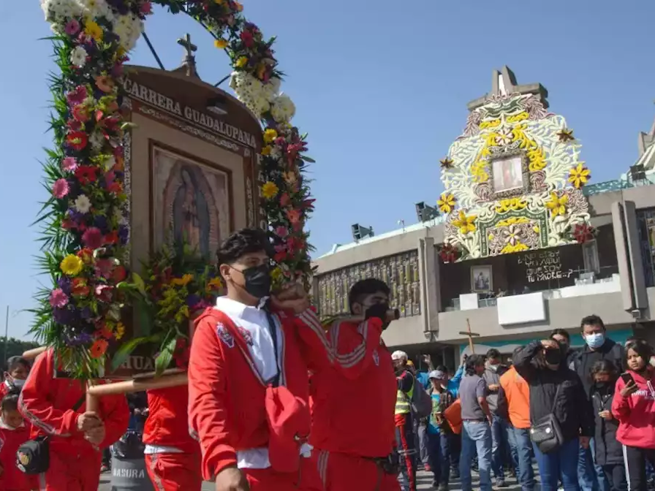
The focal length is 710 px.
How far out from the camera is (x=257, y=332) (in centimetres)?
327

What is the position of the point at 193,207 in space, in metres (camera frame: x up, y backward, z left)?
(0.26, -4.85, 0.91)

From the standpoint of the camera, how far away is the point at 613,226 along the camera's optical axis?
92.3 feet

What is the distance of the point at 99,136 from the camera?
4.28 metres

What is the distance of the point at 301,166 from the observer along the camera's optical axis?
18.9 ft

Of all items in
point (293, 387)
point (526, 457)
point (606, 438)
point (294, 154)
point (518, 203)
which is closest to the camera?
point (293, 387)

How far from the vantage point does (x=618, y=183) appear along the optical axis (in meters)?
29.0

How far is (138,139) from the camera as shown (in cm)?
457

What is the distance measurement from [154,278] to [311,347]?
124 centimetres

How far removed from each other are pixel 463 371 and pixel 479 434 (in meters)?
1.93

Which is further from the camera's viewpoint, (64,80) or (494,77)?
(494,77)

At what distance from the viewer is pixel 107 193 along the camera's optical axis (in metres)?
4.23

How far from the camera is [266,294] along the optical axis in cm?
338

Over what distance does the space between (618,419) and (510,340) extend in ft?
78.8

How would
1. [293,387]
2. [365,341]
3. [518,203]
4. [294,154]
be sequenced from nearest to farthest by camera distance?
[293,387], [365,341], [294,154], [518,203]

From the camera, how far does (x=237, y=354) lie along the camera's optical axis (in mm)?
3158

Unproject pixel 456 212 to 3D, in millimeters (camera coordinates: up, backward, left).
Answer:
(1425, -30900, -5659)

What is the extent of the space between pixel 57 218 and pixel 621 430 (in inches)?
209

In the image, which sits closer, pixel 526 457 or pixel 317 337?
pixel 317 337

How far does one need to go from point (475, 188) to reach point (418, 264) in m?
4.41

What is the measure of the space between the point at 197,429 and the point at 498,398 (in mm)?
7915

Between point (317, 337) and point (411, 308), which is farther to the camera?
point (411, 308)

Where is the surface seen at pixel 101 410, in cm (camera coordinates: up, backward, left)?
(-107, -465, 146)
